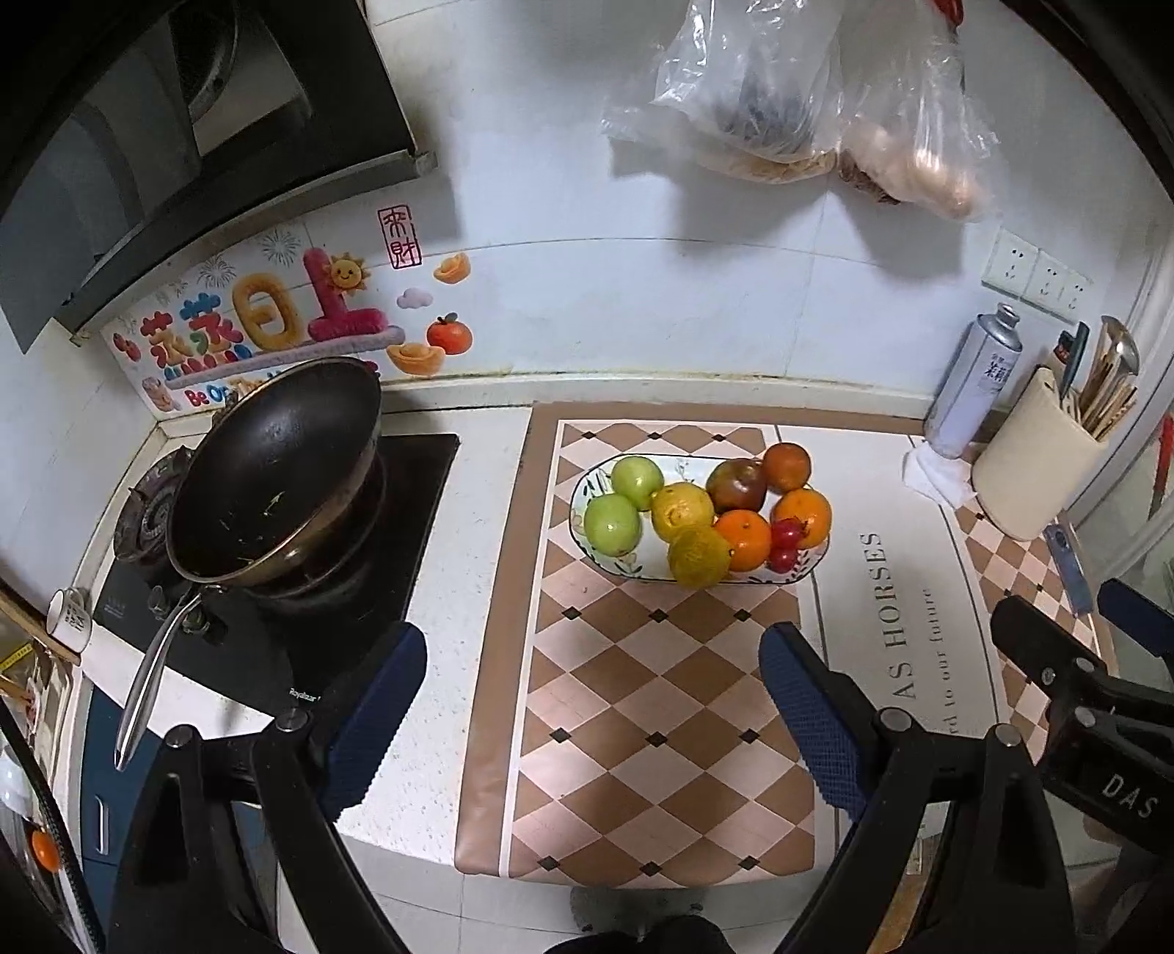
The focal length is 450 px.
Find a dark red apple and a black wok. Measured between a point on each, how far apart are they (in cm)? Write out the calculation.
Dark red apple: pixel (736, 485), depth: about 43.1 cm
Black wok: pixel (276, 470), depth: about 47.6 cm
Difference across the image: about 54.7 cm
Depth difference = 47.6 - 43.1 = 4.5 cm
Straight-line distance = sqrt(difference across the image^2 + depth difference^2) = sqrt(54.7^2 + 4.5^2) = 54.9 cm
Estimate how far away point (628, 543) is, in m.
0.42
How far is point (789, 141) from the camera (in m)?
0.24
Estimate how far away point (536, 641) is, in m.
0.41
